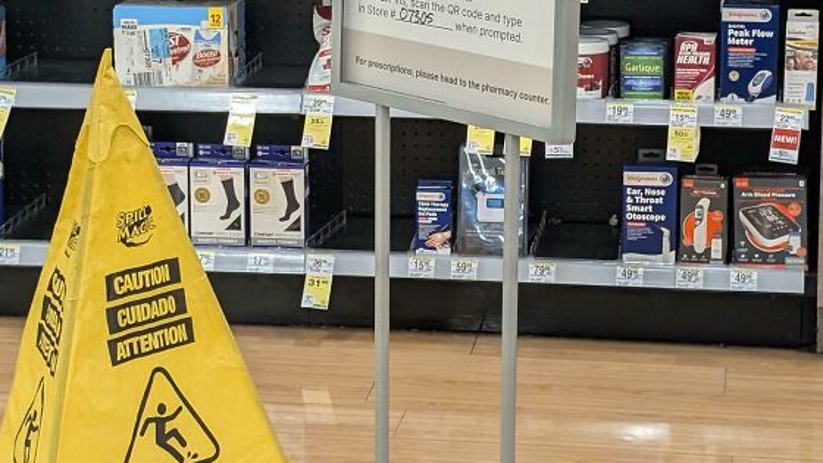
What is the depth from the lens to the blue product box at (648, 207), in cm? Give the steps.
Opposite edges: (651, 162), (647, 262)
Physical size across the line of sight ≈ 26.1 cm
Size in the image = √((651 − 647)² + (262 − 162)²) = 100 px
Focal length ≈ 1830 px
Distance = focal length × physical size / size in the image = 1830 × 26.1 / 100 = 477.6 cm
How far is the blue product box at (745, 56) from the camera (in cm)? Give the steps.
Opposite edges: (750, 0), (749, 102)
Physical size across the line of sight ≈ 26.2 cm
Size in the image = √((750 − 749)² + (102 − 0)²) = 102 px
Distance = focal length × physical size / size in the image = 1830 × 26.2 / 102 = 470.1 cm
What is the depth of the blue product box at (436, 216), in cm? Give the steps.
Opposite edges: (435, 180), (432, 252)
Physical size across the line of sight ≈ 19.2 cm
Size in the image = √((435 − 432)² + (252 − 180)²) = 72 px
Distance = focal length × physical size / size in the image = 1830 × 19.2 / 72 = 488.0 cm
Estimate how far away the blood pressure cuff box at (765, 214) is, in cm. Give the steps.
Opposite edges: (769, 174), (769, 265)
Physical size across the line of sight ≈ 23.5 cm
Size in the image = 265 − 174 = 91 px
Distance = focal length × physical size / size in the image = 1830 × 23.5 / 91 = 472.6 cm
